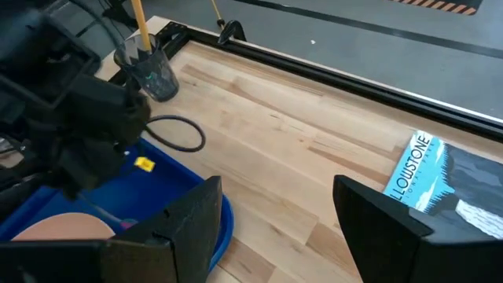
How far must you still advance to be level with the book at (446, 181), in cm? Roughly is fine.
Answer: ~22 centimetres
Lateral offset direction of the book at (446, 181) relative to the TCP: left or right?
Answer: right
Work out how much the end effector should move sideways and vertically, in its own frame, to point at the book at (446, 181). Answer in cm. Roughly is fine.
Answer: 26 centimetres right, 12 centimetres down
